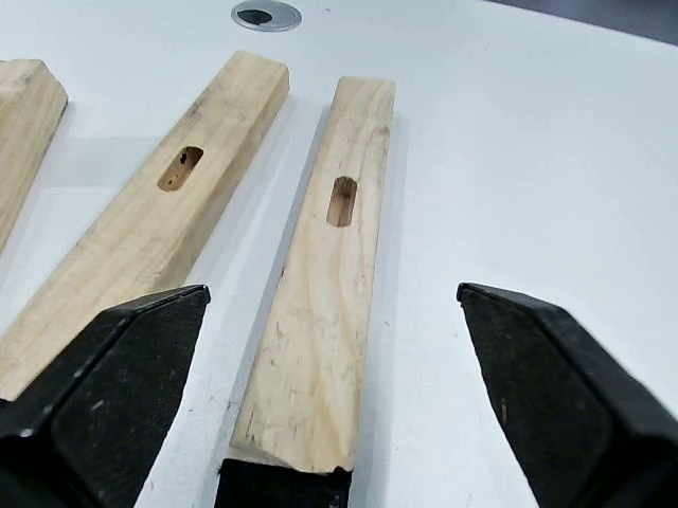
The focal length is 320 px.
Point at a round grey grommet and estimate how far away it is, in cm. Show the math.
Location: (260, 20)
Edges: (231, 15), (301, 15)
Span in pixels = 301 − 231 = 70 px
Real span ≈ 6.1 cm
Distance = focal length × real span / span in pixels = 320 × 6.1 / 70 = 27.9 cm
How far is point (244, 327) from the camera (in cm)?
13.6
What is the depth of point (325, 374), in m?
0.107
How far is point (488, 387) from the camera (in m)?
0.081
